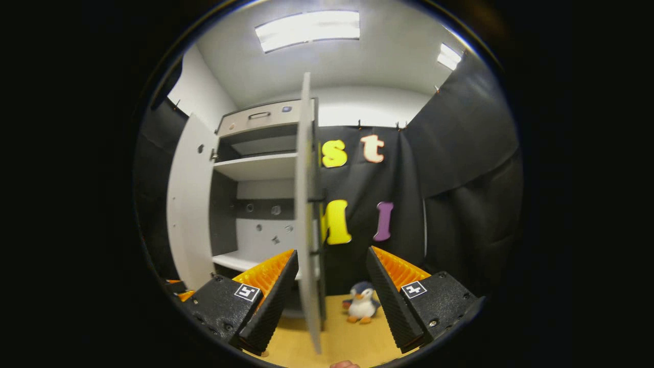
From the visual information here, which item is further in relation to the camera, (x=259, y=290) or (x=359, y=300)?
(x=359, y=300)

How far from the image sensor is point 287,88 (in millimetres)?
1405

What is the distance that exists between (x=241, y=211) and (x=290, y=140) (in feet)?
1.785

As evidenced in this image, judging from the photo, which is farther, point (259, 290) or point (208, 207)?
point (208, 207)

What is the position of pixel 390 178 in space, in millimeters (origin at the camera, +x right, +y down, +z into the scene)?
(436, -144, 1007)

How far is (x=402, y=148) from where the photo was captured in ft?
3.465

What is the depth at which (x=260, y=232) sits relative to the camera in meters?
0.795

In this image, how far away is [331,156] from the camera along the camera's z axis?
104.2 centimetres

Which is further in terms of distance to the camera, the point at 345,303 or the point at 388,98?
the point at 388,98

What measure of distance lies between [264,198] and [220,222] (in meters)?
0.307

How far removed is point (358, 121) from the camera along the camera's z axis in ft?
3.677

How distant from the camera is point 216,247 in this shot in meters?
0.577

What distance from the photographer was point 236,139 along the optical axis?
0.630m

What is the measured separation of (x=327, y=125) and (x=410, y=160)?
2.387ft

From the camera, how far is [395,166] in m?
1.023

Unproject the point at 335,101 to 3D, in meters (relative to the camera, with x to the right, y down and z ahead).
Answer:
(0.084, -1.119, 1.312)

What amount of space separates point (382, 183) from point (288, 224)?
0.675 m

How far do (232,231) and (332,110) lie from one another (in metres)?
1.399

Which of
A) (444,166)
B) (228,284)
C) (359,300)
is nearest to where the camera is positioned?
(228,284)

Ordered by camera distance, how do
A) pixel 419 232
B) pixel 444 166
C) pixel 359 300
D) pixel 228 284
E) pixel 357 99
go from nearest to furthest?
pixel 228 284, pixel 359 300, pixel 444 166, pixel 419 232, pixel 357 99

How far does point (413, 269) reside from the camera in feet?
0.299

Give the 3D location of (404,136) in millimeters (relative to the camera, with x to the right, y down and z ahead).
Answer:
(637, -556, 1054)

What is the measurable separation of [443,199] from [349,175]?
66.2 centimetres
